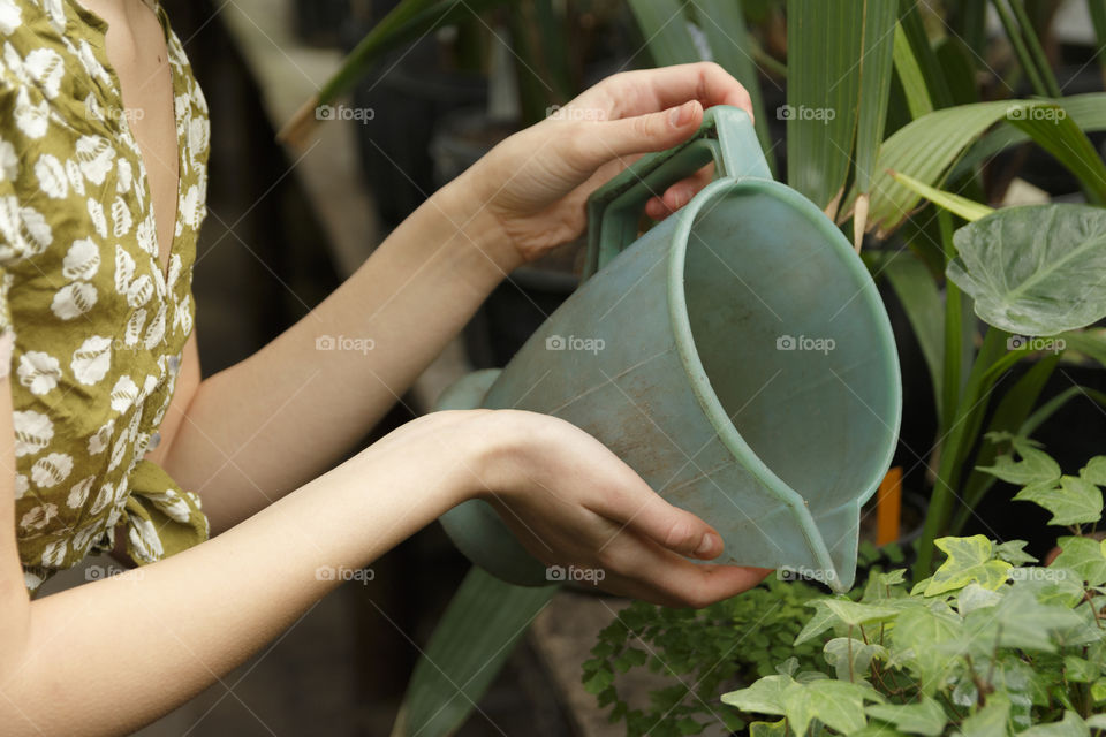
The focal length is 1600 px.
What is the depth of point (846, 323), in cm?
98.3
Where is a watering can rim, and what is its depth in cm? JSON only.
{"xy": [703, 380], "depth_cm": 88.7}
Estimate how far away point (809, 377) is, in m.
1.027
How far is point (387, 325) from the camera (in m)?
1.212
